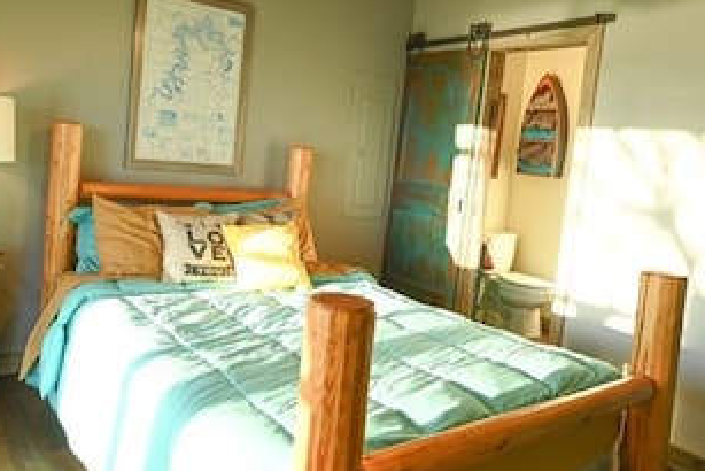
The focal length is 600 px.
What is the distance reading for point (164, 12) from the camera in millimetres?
3204

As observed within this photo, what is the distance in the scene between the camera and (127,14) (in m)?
3.12

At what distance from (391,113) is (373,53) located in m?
0.45

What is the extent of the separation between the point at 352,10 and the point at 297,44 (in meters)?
0.50

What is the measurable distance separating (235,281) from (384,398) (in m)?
1.36

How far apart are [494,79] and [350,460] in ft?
10.5

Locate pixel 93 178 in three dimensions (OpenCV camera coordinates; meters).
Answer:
(-1.44, -0.33, 3.18)

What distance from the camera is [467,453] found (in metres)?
1.43

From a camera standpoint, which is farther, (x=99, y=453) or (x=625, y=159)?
(x=625, y=159)

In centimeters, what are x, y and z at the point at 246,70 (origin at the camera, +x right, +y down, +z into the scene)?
(-66, -102, 354)

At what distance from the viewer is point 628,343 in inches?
123

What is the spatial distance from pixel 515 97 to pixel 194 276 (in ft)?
11.5

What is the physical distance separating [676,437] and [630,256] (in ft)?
2.76

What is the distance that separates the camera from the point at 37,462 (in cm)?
232

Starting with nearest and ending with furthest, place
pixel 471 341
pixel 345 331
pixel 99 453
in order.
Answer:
pixel 345 331 < pixel 99 453 < pixel 471 341

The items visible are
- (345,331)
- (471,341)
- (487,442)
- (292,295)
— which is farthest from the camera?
(292,295)

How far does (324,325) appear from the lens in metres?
1.13

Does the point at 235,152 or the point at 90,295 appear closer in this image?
the point at 90,295

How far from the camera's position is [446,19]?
13.3 ft

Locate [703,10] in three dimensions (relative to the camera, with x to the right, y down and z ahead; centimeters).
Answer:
(158, -104, 281)

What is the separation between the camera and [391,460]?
4.26 feet

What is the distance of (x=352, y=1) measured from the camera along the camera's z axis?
12.9ft

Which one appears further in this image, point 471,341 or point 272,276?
point 272,276
